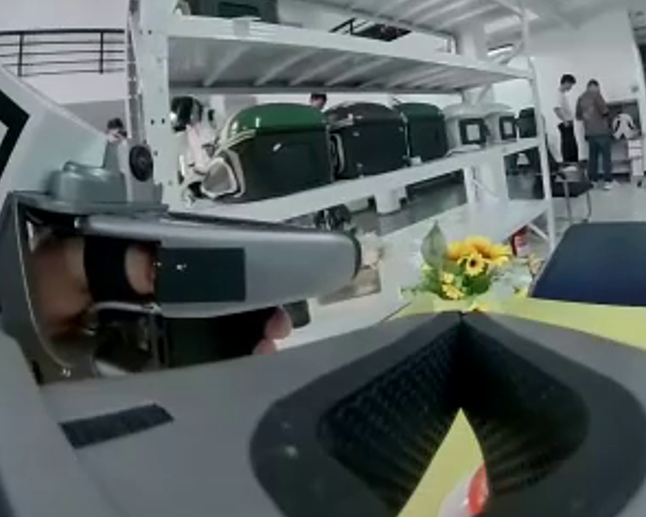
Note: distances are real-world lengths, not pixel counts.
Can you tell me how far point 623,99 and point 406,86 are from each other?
4533mm

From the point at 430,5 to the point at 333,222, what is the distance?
2184mm

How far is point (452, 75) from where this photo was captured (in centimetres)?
138.9

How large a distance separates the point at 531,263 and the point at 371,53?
2.561ft

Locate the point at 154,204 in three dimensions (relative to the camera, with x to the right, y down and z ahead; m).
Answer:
(-0.093, -0.024, 0.189)

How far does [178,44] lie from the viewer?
2.301ft

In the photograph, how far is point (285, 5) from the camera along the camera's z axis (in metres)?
1.358

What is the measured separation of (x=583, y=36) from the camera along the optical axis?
10.656 feet

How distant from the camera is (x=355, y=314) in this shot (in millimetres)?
1041

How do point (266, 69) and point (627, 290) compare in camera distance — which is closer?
point (627, 290)

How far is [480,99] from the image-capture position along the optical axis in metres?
1.941

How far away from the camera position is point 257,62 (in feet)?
3.213

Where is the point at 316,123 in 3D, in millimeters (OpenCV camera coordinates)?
(-35, -375, 925)

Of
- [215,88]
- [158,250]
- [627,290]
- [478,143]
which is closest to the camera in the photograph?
[158,250]

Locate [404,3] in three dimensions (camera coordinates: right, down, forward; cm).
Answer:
(32.9, -131.6, 137.3)

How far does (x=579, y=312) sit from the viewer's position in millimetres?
503

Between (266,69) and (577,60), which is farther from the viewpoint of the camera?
(577,60)

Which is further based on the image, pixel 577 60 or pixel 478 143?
pixel 577 60

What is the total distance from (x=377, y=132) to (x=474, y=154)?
49.0 cm

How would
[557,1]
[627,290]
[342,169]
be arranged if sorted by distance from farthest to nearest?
1. [557,1]
2. [342,169]
3. [627,290]

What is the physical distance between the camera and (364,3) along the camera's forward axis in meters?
1.377

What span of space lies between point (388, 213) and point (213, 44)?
3643mm

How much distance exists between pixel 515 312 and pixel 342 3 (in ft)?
5.317
